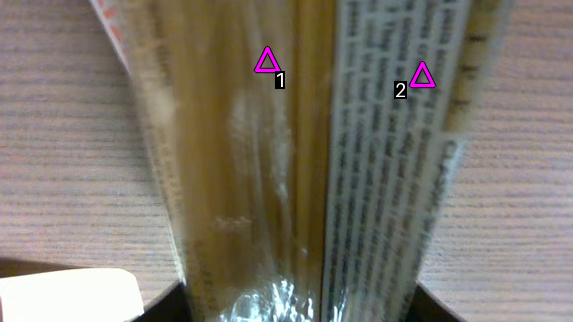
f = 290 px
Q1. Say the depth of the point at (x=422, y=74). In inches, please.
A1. 3

